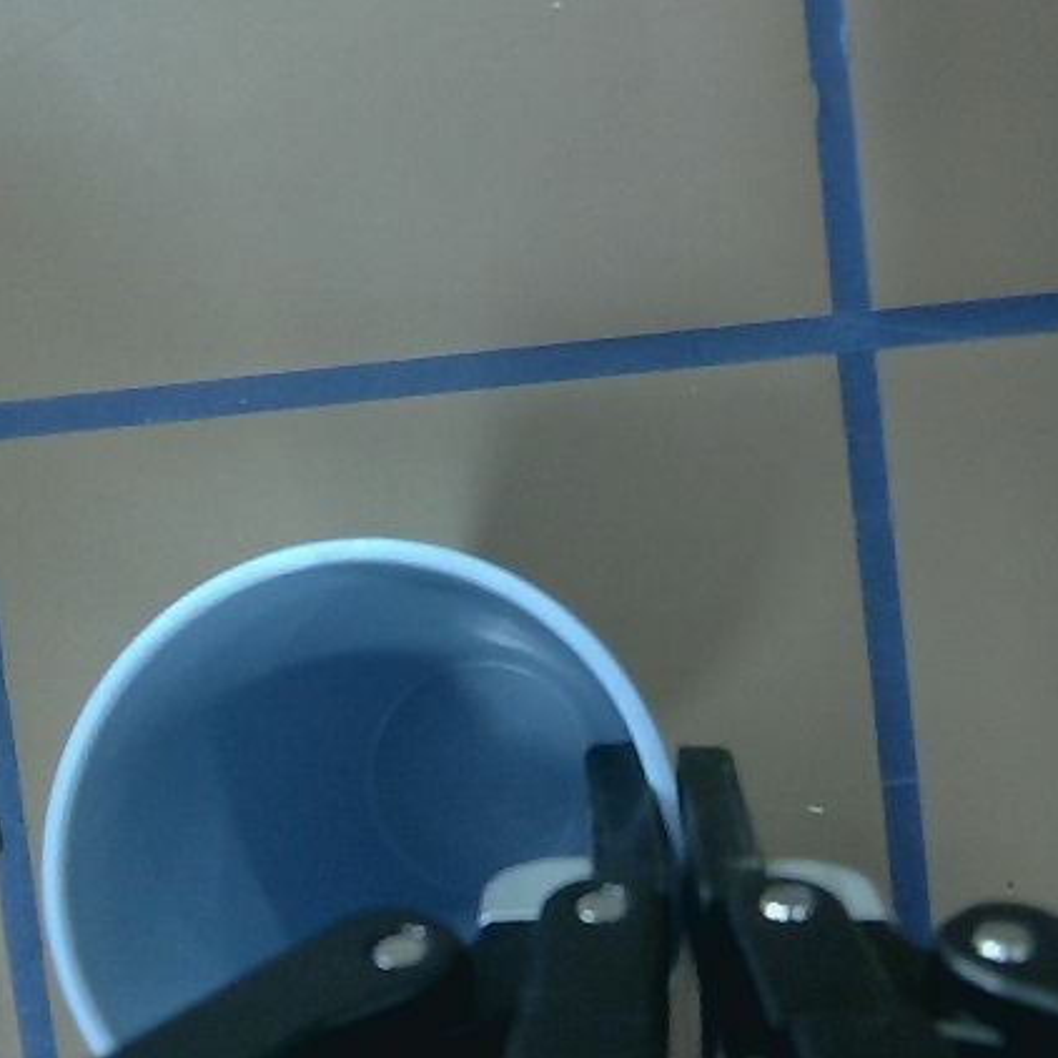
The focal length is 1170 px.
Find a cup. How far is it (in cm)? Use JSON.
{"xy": [349, 728], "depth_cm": 22.1}
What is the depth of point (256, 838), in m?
0.197
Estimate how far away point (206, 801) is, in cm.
18.5
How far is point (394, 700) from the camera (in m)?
0.231
